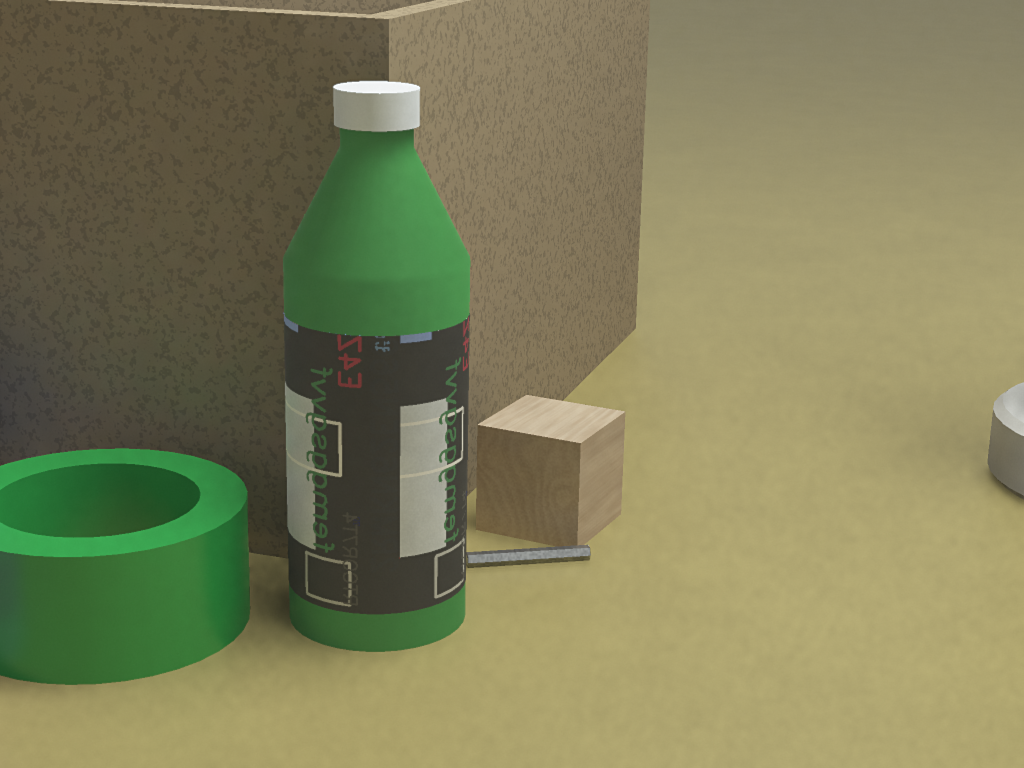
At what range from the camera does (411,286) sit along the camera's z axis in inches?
23.60

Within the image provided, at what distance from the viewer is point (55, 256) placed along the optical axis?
712 mm

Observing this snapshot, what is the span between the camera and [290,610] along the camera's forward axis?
659 millimetres

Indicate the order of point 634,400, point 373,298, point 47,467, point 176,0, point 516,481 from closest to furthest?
point 373,298, point 47,467, point 516,481, point 634,400, point 176,0

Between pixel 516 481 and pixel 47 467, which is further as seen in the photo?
pixel 516 481

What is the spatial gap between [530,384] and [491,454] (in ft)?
0.433

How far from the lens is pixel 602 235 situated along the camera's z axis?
0.967 metres

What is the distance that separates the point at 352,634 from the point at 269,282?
0.144 metres

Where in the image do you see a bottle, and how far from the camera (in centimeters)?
[376, 390], 60.7 centimeters

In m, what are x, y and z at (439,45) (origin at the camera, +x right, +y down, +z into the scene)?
(-0.029, -0.134, 0.691)

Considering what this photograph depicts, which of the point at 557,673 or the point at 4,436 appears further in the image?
the point at 4,436

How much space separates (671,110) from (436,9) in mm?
1280

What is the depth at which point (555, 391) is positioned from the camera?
0.911 meters

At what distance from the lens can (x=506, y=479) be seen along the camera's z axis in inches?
29.06

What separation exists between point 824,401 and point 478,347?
0.788 feet

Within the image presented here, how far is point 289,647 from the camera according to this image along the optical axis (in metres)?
0.639

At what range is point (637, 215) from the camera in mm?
1039

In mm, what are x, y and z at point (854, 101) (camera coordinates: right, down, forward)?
(399, -329, 2036)
